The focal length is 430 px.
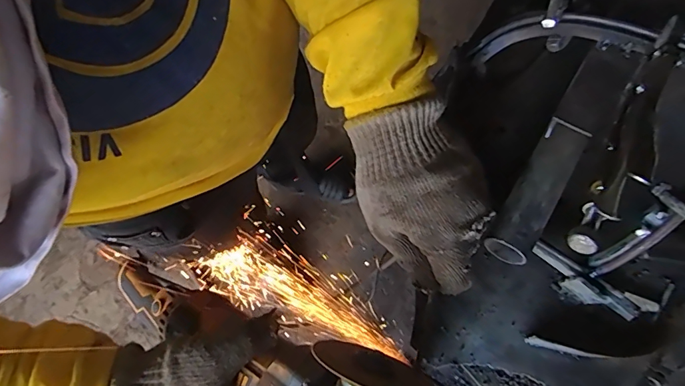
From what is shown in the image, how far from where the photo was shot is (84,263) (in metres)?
1.193

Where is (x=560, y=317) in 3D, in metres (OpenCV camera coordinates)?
(0.168, 0.095, 0.331)

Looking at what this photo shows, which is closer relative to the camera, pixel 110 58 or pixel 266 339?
pixel 110 58

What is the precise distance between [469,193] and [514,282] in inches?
3.86

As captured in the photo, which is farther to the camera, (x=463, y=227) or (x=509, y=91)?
(x=509, y=91)

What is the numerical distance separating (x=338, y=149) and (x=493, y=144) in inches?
38.27

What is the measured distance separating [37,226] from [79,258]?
118.5 centimetres

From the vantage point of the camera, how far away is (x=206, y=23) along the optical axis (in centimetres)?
23.8

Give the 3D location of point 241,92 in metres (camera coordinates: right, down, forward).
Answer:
(-0.066, -0.065, 0.281)

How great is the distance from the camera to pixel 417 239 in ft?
0.953

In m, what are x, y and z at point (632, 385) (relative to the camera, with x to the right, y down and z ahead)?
(0.215, 0.143, 0.319)

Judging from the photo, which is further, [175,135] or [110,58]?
[175,135]

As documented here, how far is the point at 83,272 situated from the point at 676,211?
1.323m

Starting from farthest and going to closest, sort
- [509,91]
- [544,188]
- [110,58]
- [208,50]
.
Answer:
[509,91], [544,188], [208,50], [110,58]

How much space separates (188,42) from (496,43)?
24.5 centimetres

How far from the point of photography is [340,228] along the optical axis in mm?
1232

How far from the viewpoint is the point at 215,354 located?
1.006 ft

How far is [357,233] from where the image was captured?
1.216 metres

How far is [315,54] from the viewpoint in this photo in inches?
11.69

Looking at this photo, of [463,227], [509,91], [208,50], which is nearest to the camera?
[208,50]

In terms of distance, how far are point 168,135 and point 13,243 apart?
104 mm

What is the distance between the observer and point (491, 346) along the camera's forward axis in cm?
32.5

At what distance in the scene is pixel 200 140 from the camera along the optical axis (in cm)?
28.2
